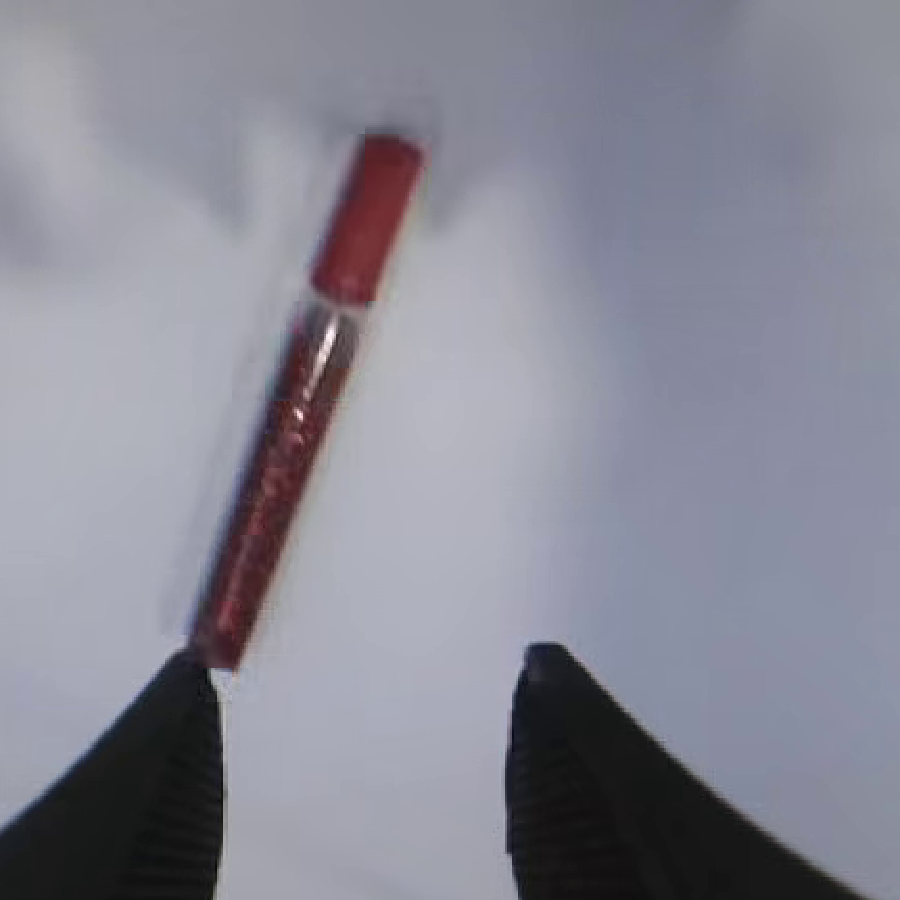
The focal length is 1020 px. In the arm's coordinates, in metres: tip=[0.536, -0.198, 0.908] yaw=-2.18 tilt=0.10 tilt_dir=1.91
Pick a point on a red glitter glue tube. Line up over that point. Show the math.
Red glitter glue tube: pixel (316, 356)
Going straight down, the gripper lands at: (379, 329)
Gap right in the image ≈ -0.013 m
Gap up in the image ≈ -0.003 m
Image right, in the arm's axes = (cos(yaw), sin(yaw)) = (cos(-2.18), sin(-2.18)) = (-0.572, -0.820)
Image up, in the arm's axes = (-sin(yaw), cos(yaw)) = (0.820, -0.572)
Move = gap right × image right + gap up × image up = -0.013 × (-0.572, -0.820) + (-0.003) × (0.820, -0.572) = (0.005, 0.012) m
Target = tip + move = (0.536, -0.198) + (0.005, 0.012) = (0.541, -0.186) m
Length of the move = √(0.005² + 0.012²) = 0.013 m
Lined up before the move (within 0.02 m)? 0.013 < 0.02, so yes
